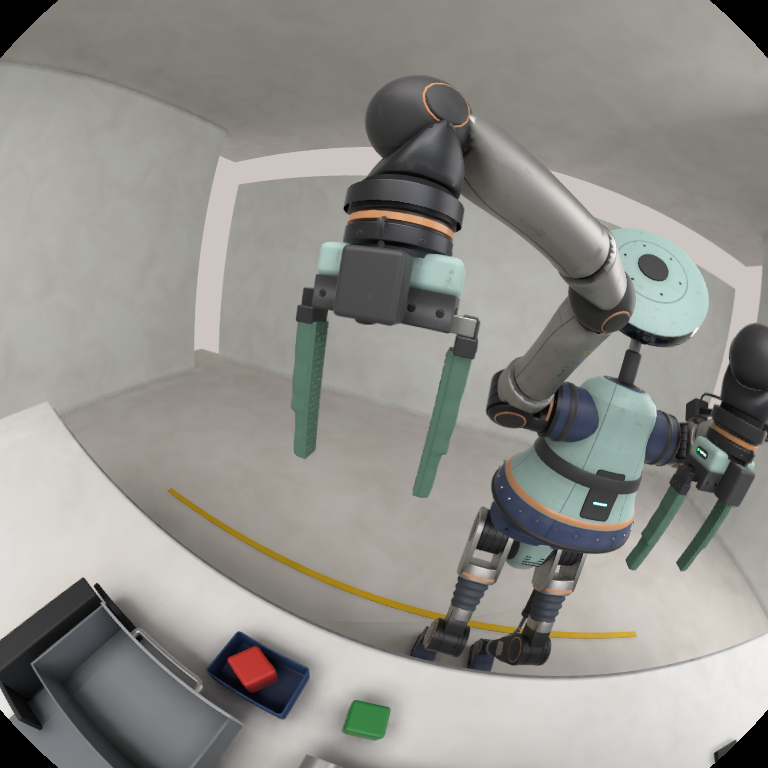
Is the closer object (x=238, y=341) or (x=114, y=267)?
(x=114, y=267)

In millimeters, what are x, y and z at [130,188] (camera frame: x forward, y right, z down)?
(1771, -2472, -1906)

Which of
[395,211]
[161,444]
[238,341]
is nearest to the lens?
[395,211]

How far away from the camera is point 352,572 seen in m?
1.310

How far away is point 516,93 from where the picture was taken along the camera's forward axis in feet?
4.691

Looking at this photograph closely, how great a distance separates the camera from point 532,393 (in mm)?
446

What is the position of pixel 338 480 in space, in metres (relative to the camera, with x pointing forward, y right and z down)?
(2.035, -0.318, 0.675)

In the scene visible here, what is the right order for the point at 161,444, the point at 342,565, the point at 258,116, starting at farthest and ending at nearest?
the point at 258,116, the point at 161,444, the point at 342,565

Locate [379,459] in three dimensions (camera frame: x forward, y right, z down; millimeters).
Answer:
(2394, -36, 608)

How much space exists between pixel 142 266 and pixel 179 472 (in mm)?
2237

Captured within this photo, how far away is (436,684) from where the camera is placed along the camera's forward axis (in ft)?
0.977

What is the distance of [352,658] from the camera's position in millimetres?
334

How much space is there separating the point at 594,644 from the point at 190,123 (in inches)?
213.57

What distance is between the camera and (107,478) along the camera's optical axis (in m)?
0.527

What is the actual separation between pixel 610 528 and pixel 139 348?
3.838 meters

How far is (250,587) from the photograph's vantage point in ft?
3.548

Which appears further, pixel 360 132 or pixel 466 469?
pixel 360 132

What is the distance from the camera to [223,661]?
10.27 inches

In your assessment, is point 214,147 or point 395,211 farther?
point 214,147

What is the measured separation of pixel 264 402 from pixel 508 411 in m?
2.895

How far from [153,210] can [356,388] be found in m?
3.125

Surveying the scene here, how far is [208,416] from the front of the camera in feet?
8.096

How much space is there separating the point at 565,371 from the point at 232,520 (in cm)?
173.4
